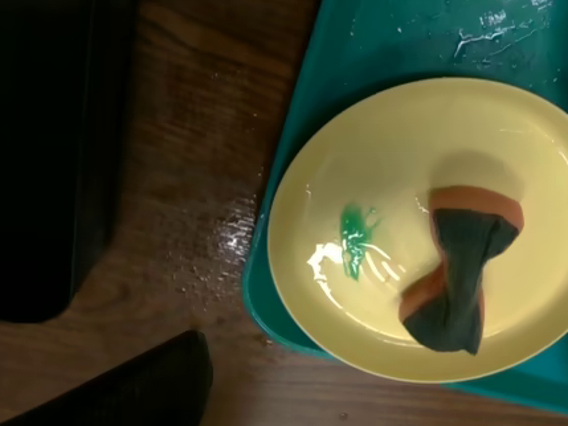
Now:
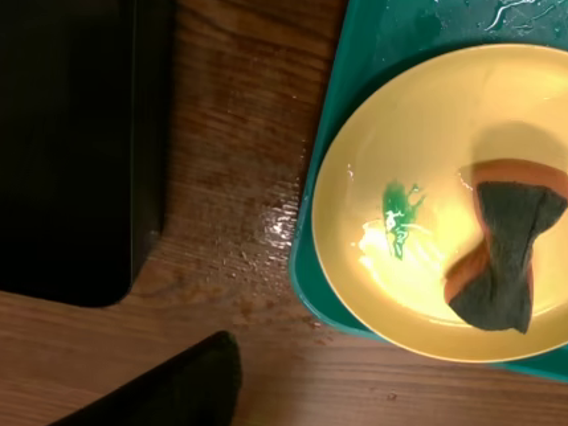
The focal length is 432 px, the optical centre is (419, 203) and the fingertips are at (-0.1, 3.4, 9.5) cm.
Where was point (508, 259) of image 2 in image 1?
[461, 282]
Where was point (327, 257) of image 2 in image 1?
[282, 274]
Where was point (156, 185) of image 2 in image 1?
[105, 195]
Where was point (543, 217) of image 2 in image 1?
[495, 244]
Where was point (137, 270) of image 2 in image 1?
[79, 281]
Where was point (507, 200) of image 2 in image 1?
[462, 227]
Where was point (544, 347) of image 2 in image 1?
[493, 368]
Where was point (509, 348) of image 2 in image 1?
[459, 369]
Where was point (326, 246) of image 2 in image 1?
[281, 264]
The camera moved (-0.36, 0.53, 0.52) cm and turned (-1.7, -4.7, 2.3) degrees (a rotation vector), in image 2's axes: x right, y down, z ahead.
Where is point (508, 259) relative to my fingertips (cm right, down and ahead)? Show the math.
In image 1: (461, 282)
Lens distortion: small
Corrected for the turn = (461, 282) rotated by (1.7, 4.7, -2.3) degrees = (500, 267)
Disparity in x = 500 - 508 = -8 px, too small to triangulate
Depth ~ 21.6 cm
Right of the camera = (x - centre x) * depth / focal length = (508 - 419) * 21.6 / 432 = 4.5 cm
Down from the camera = (y - centre y) * depth / focal length = (259 - 203) * 21.6 / 432 = 2.8 cm
Offset = (right, down, depth) - fingertips = (4.5, 2.8, 21.6) - (-0.1, 3.4, 9.5) = (4.6, -0.6, 12.1) cm
Between the fingers? no
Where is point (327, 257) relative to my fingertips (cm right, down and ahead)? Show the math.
In image 1: (282, 274)
Lens distortion: small
Corrected for the turn = (282, 274) rotated by (1.7, 4.7, -2.3) degrees = (323, 264)
Disparity in y = 264 - 257 = 7 px, too small to triangulate
Depth ~ 23.2 cm
Right of the camera = (x - centre x) * depth / focal length = (327 - 419) * 23.2 / 432 = -4.9 cm
Down from the camera = (y - centre y) * depth / focal length = (257 - 203) * 23.2 / 432 = 2.9 cm
Offset = (right, down, depth) - fingertips = (-4.9, 2.9, 23.2) - (-0.1, 3.4, 9.5) = (-4.8, -0.5, 13.7) cm
Between the fingers? no
